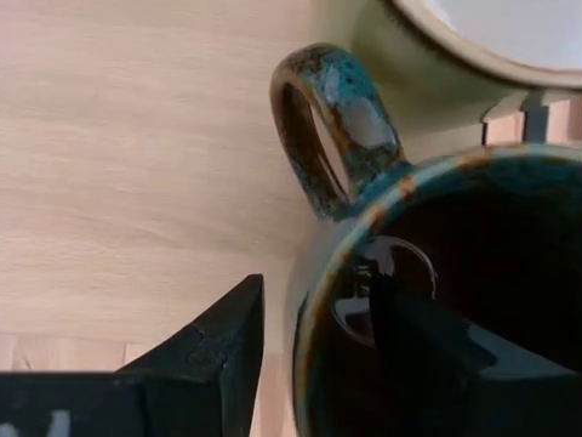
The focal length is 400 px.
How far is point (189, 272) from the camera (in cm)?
19.0
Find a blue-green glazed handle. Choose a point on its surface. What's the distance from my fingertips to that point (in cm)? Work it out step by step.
Where the fingertips would meet: pixel (323, 288), depth ≈ 10.9 cm
Blue-green glazed handle: pixel (331, 121), depth ≈ 9.1 cm
Ahead = object depth - fingertip depth = 9.1 - 10.9 = -1.8 cm
Right of the fingertips ≈ 0.0 cm
Down from the fingertips ≈ -4.1 cm
Total distance = sqrt(ahead^2 + right^2 + down^2) = sqrt((-1.8)^2 + 0.0^2 + (-4.1)^2) = 4.5 cm
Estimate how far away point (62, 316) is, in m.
0.187
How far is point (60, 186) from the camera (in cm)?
18.6
